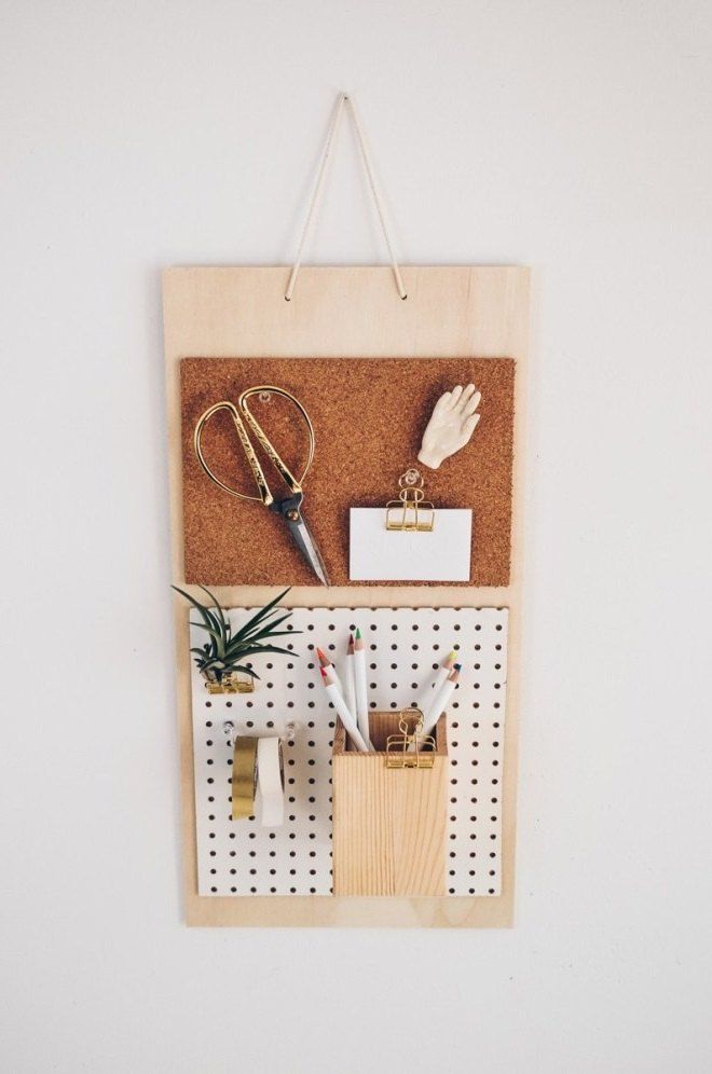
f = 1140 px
**Question:** Please tell me the depth of the white pencil at pixel <361, 688> as seen from the camera. (Unit: metres) Round it.
**Answer:** 0.83m.

**Question:** Tell me the distance from the camera to the wooden pencil holder at pixel <387, 815>. (Unit: metres) Round it.
**Answer:** 0.78m.

**Question:** For this image, determine the depth of the roll of white tape. (Unit: metres) Round it.
**Answer:** 0.82m.

**Question:** What's the camera depth reading for the white blank card? (Unit: metres) Round it.
**Answer:** 0.83m.

**Question:** Using depth, how far is the gold scissors at pixel <282, 468> from the wooden pencil holder at pixel <387, 815>? (Unit: metres) Round it.
**Answer:** 0.25m.

**Question:** Estimate how far from the lens the gold scissors is. (Unit: metres) Round it.
**Answer:** 0.81m.

**Question:** How far from the camera would you say the rope hanger is? (Unit: metres) Round it.
**Answer:** 0.82m.

